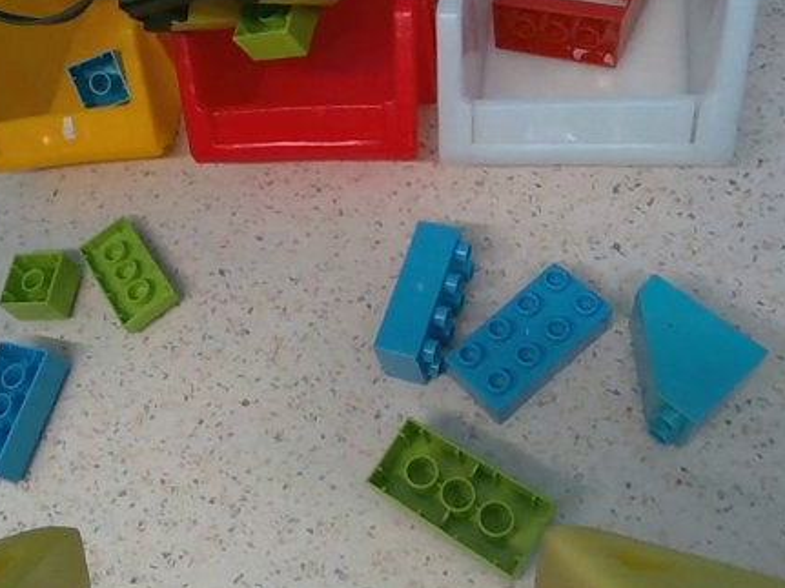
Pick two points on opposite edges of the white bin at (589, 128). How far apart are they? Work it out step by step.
Physical span ~ 12.2 cm
Edges: (438, 10), (758, 10)
Apparent span = 758 - 438 = 320 px
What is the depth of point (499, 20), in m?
0.366
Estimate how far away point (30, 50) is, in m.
0.452
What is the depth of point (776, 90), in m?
0.329
